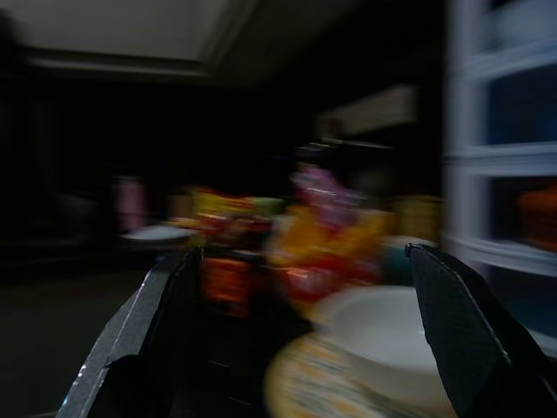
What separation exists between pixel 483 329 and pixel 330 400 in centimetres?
25.8

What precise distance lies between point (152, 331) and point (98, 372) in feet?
0.035

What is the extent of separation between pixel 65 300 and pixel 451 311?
0.993 meters

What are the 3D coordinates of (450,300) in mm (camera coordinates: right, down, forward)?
(40, 23, 82)

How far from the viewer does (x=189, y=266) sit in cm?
8.7

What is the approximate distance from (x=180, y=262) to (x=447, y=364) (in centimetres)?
6.8

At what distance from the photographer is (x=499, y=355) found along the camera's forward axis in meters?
0.065

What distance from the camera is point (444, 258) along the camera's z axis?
92 millimetres

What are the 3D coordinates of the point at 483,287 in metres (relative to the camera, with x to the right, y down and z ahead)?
(0.046, 0.019, 0.079)

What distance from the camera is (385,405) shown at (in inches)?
10.01

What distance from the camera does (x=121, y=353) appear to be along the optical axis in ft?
0.208

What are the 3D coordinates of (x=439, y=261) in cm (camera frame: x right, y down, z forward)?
(4.1, 1.5, 9.0)

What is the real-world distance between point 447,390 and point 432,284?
0.025m

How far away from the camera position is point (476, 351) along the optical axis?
71mm

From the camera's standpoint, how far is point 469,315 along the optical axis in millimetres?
74

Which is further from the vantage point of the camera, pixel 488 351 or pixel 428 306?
pixel 428 306

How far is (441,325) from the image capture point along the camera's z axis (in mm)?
85

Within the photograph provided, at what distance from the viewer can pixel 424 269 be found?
0.322 ft
